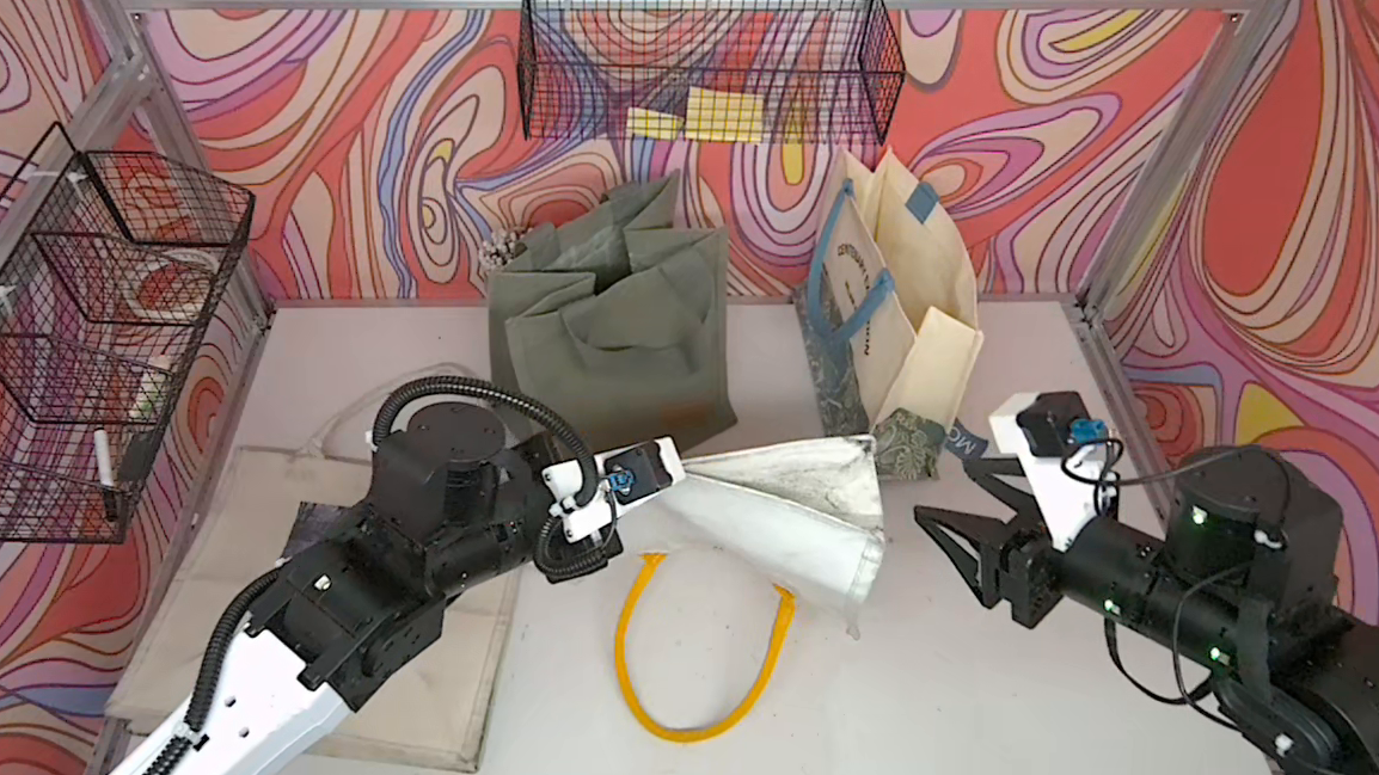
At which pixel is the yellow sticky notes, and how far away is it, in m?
(724, 114), 0.936 m
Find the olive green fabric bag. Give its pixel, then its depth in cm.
(608, 312), 84.3 cm
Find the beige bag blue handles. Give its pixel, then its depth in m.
(890, 327), 0.921 m
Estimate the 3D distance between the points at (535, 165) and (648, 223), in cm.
25.4
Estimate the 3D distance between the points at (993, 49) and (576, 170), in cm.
50.8
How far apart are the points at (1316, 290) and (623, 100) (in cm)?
74.5
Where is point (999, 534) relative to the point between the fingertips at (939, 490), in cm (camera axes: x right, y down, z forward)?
0.7, 1.7, -8.7
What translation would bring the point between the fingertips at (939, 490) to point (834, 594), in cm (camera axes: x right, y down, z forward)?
-6.6, 8.5, 4.4
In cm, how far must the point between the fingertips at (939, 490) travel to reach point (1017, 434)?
11.8
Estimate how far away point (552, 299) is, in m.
0.848
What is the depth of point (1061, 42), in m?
0.984
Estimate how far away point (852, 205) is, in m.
1.089
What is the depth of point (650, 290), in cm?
85.6
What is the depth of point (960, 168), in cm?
112.3
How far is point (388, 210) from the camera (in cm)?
115.7
